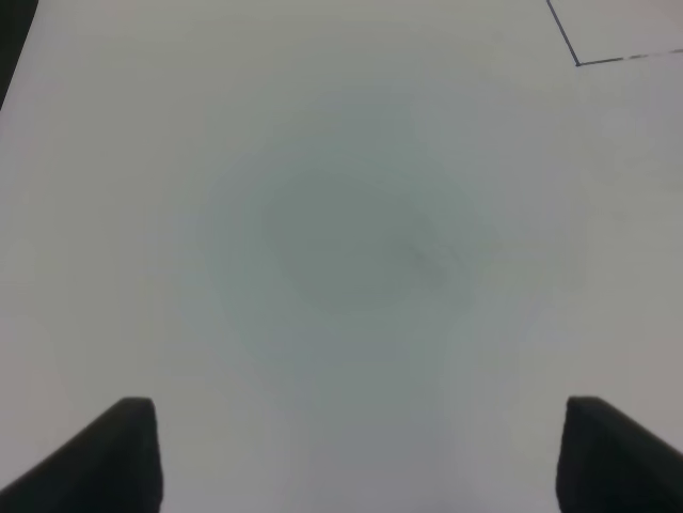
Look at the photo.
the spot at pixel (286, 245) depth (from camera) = 0.40 m
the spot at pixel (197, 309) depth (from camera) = 0.38 m
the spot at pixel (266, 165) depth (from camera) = 0.44 m
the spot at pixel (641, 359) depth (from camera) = 0.35 m
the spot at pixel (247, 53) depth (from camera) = 0.49 m
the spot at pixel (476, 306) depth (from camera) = 0.37 m
